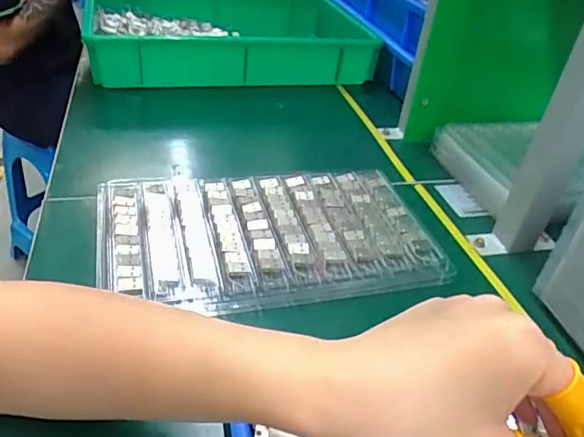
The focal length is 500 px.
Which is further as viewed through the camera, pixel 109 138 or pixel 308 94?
pixel 308 94

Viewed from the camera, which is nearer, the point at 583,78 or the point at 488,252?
the point at 583,78

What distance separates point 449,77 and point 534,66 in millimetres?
93

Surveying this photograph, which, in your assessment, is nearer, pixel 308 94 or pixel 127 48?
pixel 127 48

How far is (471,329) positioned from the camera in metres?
0.19

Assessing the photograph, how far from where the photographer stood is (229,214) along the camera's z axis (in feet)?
1.48

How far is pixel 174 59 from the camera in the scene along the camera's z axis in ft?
2.24

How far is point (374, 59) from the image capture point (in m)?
0.76

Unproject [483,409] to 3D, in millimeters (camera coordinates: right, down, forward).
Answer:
(71, 71, 184)

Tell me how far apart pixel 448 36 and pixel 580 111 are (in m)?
0.21

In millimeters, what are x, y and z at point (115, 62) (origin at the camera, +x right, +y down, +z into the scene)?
(-239, -211, 671)

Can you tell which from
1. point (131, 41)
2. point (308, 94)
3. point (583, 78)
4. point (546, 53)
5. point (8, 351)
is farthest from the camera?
point (308, 94)

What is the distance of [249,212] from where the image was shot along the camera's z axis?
0.46 meters

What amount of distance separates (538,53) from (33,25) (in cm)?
86.9

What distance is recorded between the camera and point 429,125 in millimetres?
634

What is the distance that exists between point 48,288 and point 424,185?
41.1 cm

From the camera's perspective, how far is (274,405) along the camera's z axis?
0.20 m

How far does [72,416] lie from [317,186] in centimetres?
30.8

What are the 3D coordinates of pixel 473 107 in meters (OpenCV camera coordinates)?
(0.224, -0.137, 0.613)

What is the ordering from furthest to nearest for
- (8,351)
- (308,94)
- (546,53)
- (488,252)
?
(308,94) → (546,53) → (488,252) → (8,351)

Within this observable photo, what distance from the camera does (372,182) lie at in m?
0.53

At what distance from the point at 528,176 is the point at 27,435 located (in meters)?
0.43

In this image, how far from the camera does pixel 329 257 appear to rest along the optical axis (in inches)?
16.75
